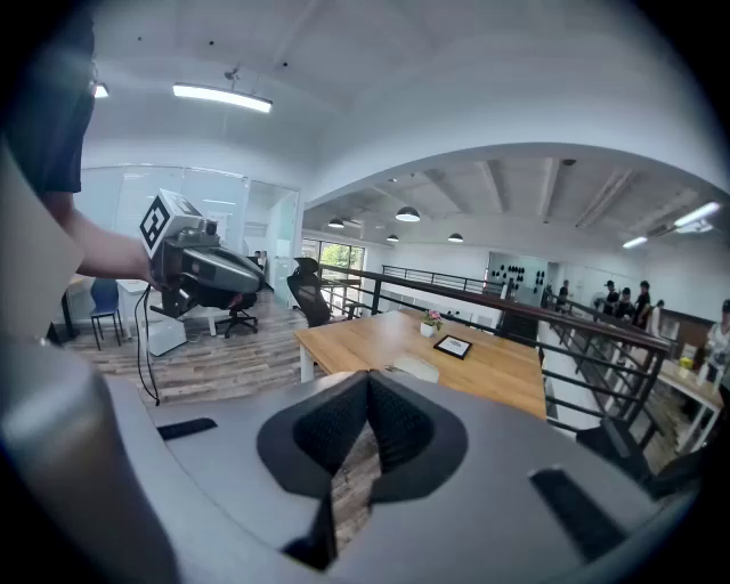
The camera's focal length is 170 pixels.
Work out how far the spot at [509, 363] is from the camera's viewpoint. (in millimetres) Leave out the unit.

640

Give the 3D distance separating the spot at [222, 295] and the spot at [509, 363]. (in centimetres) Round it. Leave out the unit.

104

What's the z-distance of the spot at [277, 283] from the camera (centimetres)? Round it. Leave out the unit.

386

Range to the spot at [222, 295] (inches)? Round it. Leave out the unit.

8

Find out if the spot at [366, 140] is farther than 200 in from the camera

No.

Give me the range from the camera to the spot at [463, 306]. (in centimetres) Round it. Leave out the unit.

490

